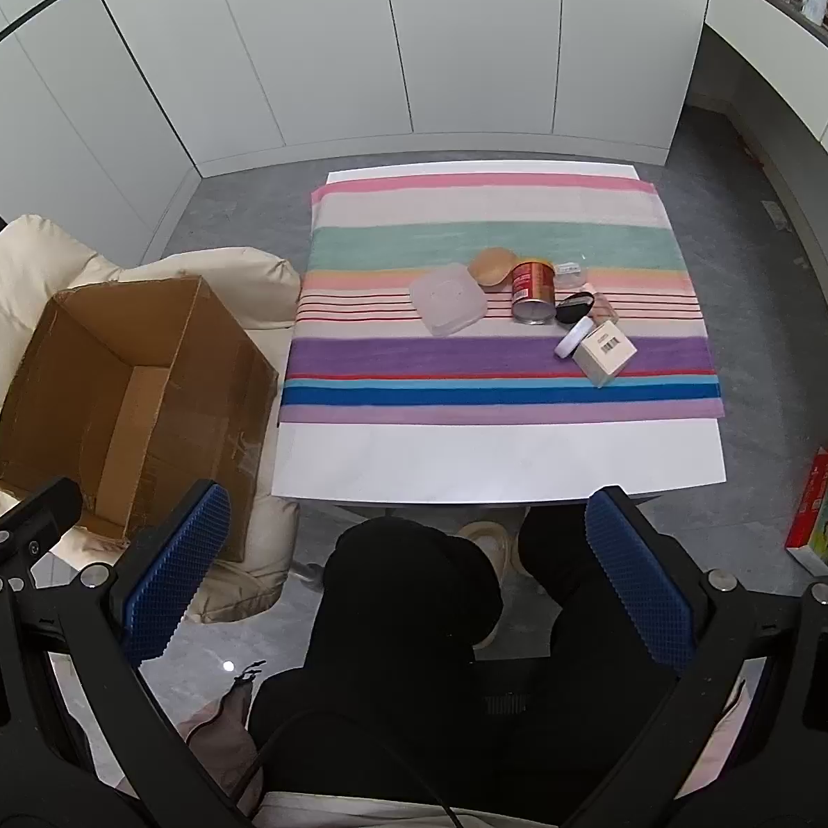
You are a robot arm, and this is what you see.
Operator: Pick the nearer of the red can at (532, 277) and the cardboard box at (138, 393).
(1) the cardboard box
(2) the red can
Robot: (2) the red can
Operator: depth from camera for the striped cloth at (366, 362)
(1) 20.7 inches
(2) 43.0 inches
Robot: (1) 20.7 inches
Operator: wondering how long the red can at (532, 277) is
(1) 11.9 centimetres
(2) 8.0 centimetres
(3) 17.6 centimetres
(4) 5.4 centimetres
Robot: (2) 8.0 centimetres
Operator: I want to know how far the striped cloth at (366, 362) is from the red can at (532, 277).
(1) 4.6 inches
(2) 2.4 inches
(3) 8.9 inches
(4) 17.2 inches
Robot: (3) 8.9 inches
